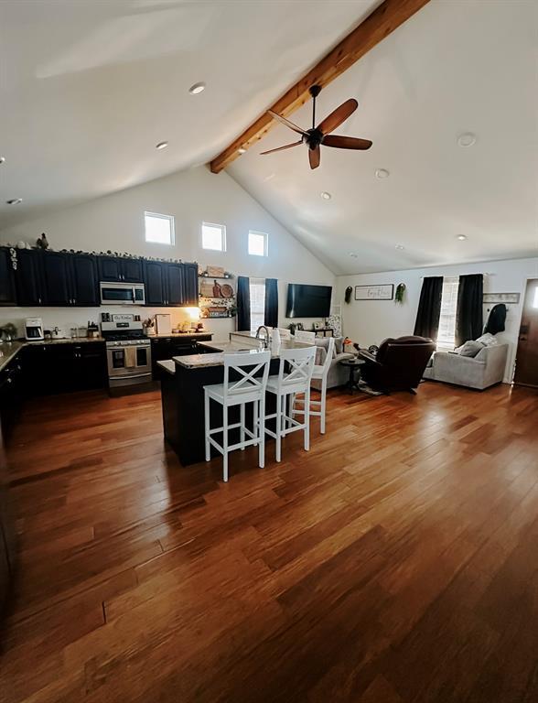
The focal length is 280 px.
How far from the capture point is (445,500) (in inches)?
88.0

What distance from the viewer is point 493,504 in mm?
2199

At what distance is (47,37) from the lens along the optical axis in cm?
151

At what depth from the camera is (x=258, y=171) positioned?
586cm

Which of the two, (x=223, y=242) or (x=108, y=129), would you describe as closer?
(x=108, y=129)

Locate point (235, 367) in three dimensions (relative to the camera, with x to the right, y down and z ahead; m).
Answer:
(-0.28, 0.14, 2.38)

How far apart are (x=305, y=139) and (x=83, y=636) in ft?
14.9

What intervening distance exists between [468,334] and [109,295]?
7314 mm

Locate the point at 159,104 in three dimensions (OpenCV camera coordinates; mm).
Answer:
(-1032, -2327, 2662)

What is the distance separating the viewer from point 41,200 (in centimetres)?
390

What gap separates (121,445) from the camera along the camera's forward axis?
304cm

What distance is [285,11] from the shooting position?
215 centimetres

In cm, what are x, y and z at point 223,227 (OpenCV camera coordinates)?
(-106, -289, 658)

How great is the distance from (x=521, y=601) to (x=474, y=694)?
0.62m

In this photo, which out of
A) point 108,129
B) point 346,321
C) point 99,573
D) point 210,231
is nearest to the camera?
point 99,573

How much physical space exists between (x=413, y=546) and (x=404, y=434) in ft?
5.70

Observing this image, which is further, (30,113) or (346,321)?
(346,321)

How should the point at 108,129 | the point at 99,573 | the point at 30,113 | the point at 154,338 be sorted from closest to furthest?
1. the point at 99,573
2. the point at 30,113
3. the point at 108,129
4. the point at 154,338

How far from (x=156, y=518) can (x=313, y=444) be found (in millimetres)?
1700

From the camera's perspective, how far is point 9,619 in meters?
1.36

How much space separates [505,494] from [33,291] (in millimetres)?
6440

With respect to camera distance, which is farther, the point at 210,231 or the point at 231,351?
the point at 210,231

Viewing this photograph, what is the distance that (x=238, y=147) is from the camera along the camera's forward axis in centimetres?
506
